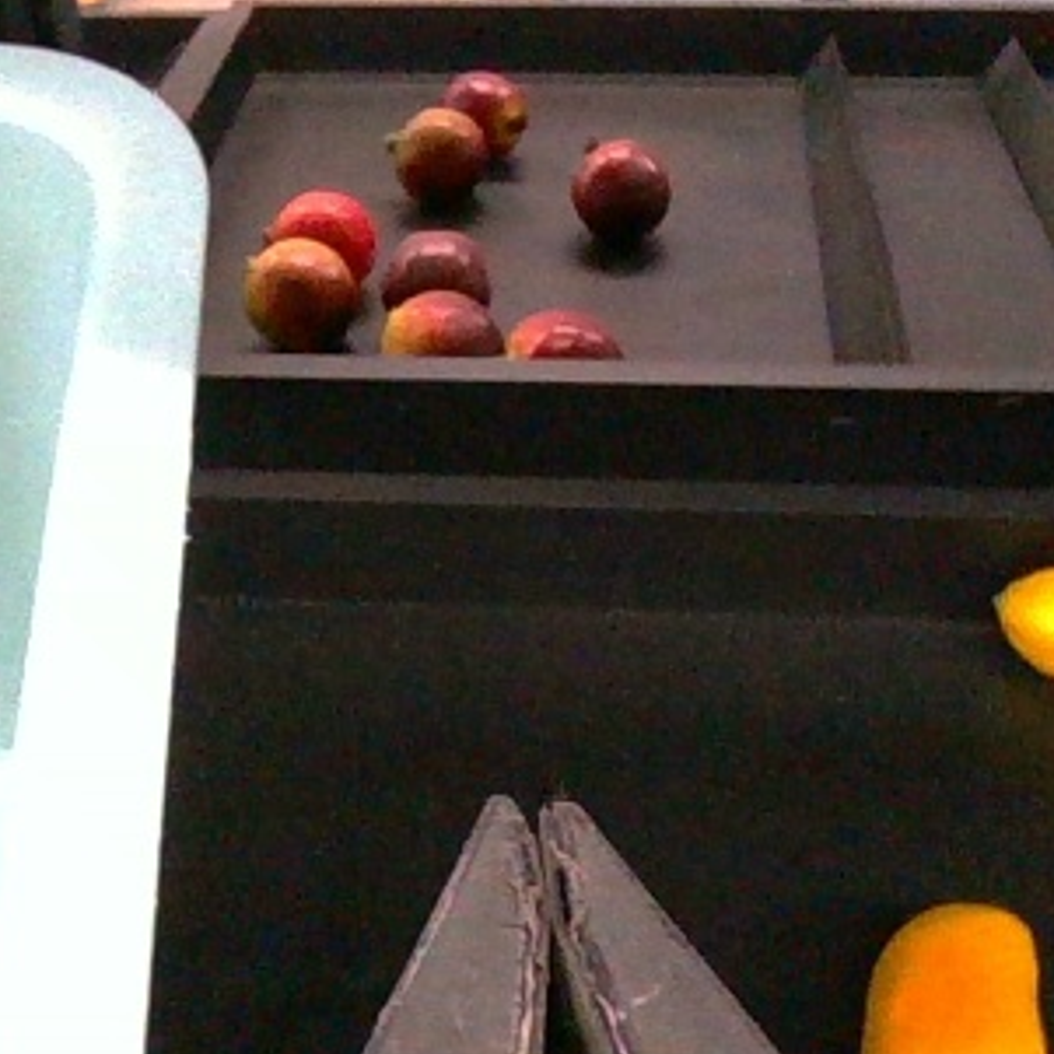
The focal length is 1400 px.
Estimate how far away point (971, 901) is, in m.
0.60
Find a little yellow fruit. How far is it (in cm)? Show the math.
Location: (957, 1038)
Edge pixels: (863, 1048), (1045, 1048)
Size in pixels = 1045 - 863 = 182 px
Actual size ≈ 6.6 cm
Depth = focal length × actual size / size in pixels = 1400 × 6.6 / 182 = 50.8 cm
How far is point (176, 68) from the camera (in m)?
1.29
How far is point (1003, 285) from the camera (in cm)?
100.8
